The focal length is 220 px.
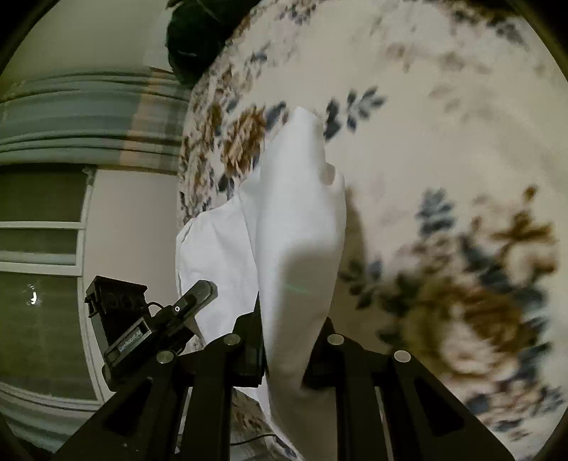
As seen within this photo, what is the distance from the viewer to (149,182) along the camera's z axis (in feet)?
3.38

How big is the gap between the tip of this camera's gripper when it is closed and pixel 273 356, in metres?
0.06

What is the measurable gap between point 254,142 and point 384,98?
0.858ft

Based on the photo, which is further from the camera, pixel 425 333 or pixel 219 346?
pixel 425 333

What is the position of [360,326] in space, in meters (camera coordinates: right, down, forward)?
(0.082, 0.089, 0.202)

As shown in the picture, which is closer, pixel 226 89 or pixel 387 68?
pixel 387 68

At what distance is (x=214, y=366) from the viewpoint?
61 millimetres

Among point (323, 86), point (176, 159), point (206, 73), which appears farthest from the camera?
point (176, 159)

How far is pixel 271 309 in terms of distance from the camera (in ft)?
0.23

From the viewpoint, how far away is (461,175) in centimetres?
12.8

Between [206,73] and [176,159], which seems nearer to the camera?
[206,73]

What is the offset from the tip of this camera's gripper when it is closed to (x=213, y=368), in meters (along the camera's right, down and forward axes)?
(-0.023, 0.005, -0.070)

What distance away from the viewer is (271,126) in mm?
343

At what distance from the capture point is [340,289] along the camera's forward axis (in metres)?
0.23

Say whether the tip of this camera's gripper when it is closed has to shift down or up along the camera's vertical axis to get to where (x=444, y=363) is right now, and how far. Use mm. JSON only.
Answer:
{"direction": "down", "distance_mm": 72}

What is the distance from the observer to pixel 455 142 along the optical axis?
0.422 feet

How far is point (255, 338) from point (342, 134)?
0.768 ft

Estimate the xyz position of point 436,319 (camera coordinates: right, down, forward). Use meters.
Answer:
(0.132, 0.068, 0.143)

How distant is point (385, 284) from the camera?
18.6 centimetres

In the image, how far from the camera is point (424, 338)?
14.9cm

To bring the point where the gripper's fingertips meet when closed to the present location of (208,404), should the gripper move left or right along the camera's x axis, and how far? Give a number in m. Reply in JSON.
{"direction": "left", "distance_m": 0.021}

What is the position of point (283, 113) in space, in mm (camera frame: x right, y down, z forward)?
(3, -209, 319)

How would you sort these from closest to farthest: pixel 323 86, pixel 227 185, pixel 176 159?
1. pixel 323 86
2. pixel 227 185
3. pixel 176 159

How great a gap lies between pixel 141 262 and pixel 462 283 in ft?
3.73

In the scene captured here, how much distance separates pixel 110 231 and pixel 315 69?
109.2 cm

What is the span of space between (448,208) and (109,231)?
1.21 m

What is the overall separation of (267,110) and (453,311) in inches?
16.14
